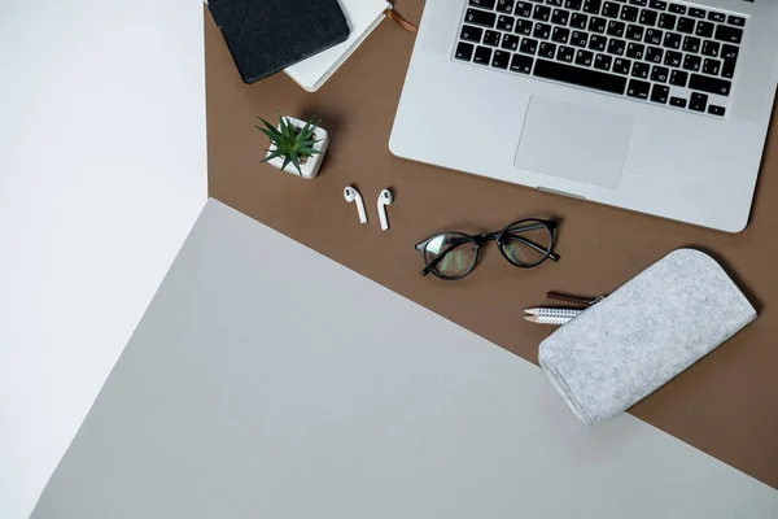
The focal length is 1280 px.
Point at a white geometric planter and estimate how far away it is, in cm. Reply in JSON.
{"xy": [310, 161], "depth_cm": 130.2}
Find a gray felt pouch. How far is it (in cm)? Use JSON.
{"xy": [643, 335], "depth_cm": 122.8}
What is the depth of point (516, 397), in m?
1.265
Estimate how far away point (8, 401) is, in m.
1.420
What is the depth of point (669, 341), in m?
1.223
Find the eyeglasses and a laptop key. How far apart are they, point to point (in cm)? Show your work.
Eyeglasses: pixel (468, 247), depth ≈ 129.2 cm
Laptop key: pixel (580, 77), depth ≈ 127.1 cm
Difference across the image ≈ 20.1 cm
Depth difference = 129.2 − 127.1 = 2.1 cm
Distance = √(difference across the image² + depth difference²) = √(20.1² + 2.1²) = 20.2 cm
